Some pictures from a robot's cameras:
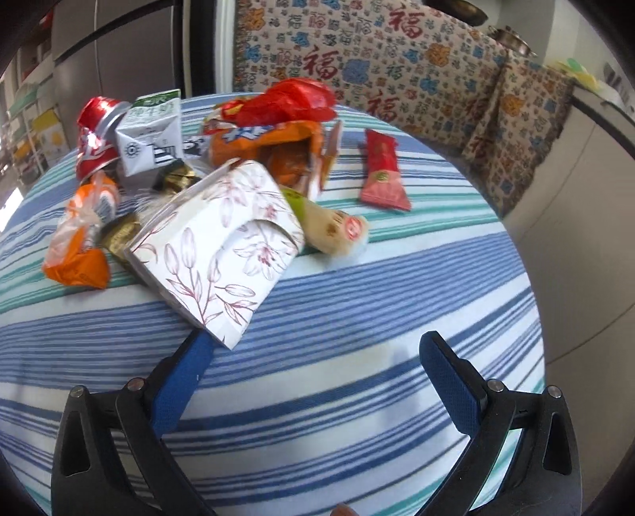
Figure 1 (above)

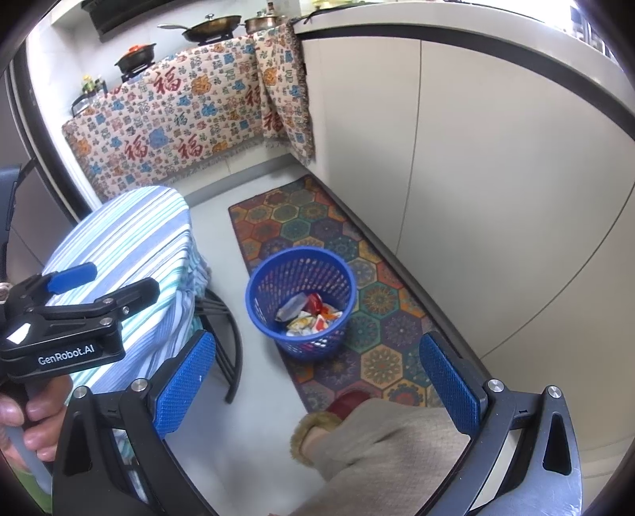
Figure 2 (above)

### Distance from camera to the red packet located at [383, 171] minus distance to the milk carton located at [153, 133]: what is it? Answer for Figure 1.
69 mm

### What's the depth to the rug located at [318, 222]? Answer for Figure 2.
1034 mm

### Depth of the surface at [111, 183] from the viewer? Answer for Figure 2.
832 mm

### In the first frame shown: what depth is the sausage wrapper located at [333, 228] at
140 mm

